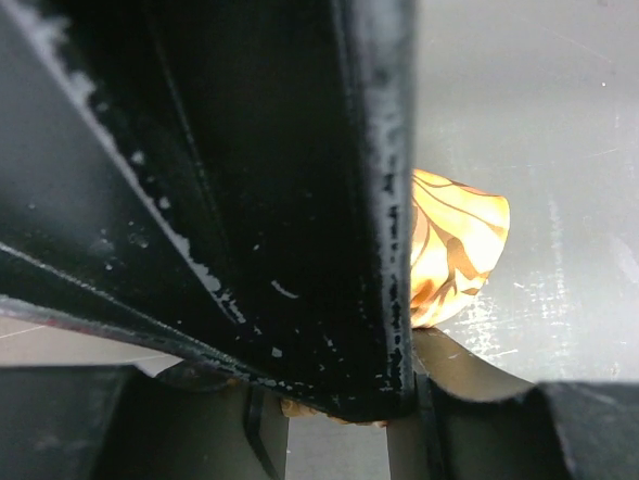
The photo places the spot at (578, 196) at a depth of 15 centimeters.
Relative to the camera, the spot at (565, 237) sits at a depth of 15 centimeters.
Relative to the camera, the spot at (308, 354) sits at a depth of 6 centimeters.
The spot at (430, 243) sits 9 centimeters from the camera.
